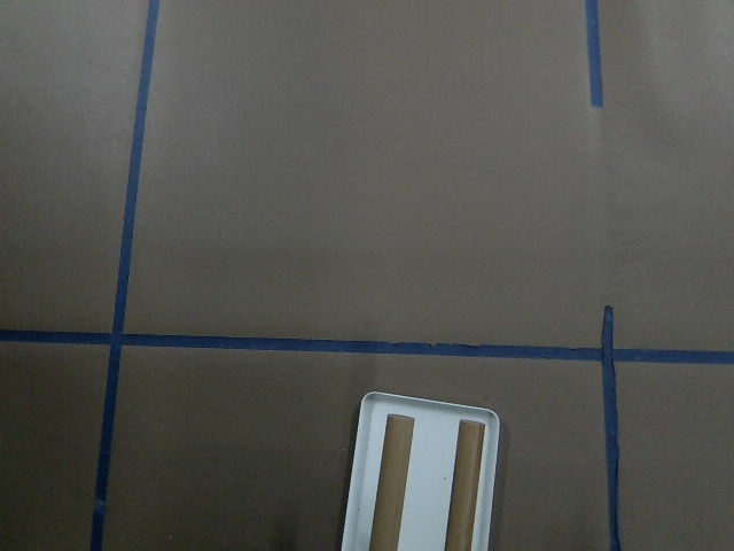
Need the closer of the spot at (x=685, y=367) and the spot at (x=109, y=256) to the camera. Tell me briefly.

I'd say the spot at (x=685, y=367).

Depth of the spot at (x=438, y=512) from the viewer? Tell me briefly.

Close to 0.405m.

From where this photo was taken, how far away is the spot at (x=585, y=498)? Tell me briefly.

Approximately 0.397m.

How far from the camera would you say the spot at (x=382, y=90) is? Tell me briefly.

0.470m or so.

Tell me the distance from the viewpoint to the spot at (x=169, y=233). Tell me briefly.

Its depth is about 0.467m.

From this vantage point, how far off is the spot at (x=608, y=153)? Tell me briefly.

0.439m.

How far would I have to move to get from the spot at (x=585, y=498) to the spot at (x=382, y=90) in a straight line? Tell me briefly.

They're about 0.369m apart.

